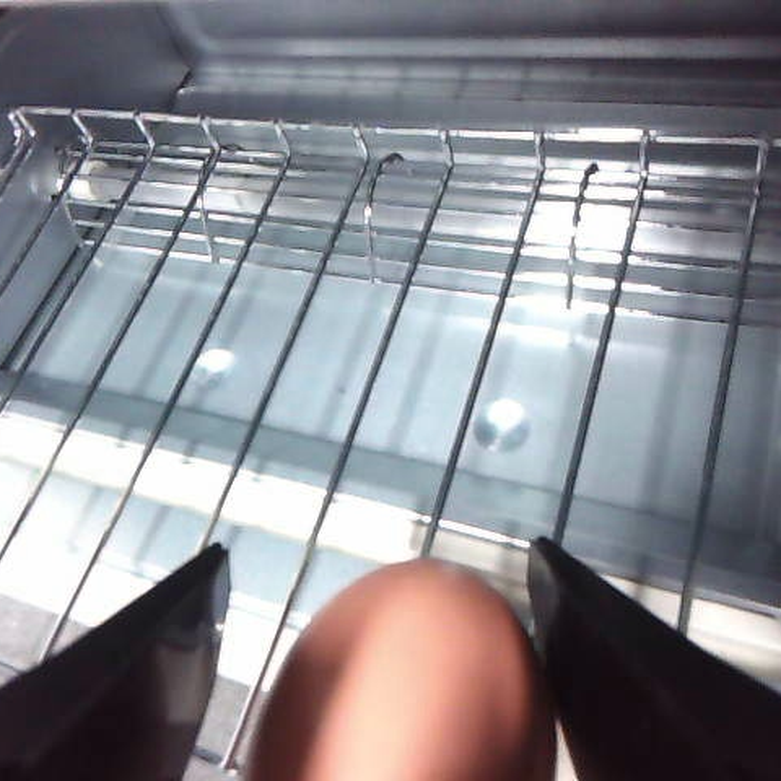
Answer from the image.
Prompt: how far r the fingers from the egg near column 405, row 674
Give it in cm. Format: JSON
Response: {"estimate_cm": 3.1}

